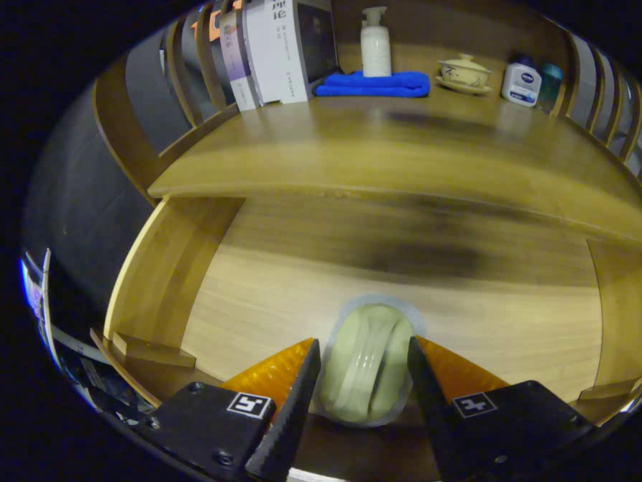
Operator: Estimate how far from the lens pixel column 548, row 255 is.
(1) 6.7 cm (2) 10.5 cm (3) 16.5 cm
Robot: 3
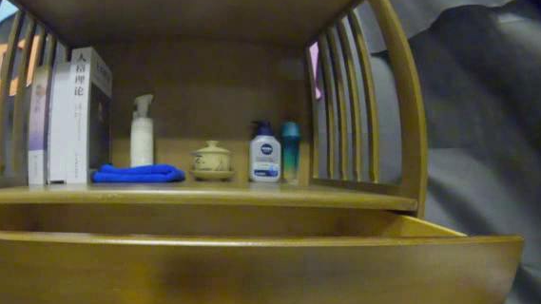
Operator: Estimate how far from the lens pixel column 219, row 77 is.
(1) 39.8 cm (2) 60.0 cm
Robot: 2
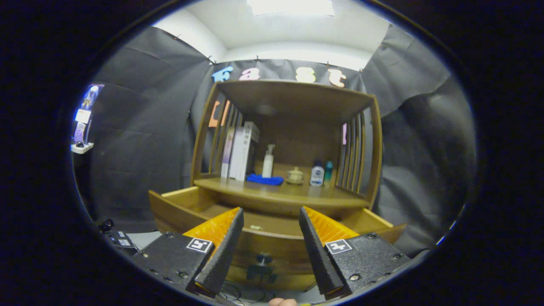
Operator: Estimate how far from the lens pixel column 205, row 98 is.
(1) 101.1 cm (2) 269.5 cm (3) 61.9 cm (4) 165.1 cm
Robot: 1
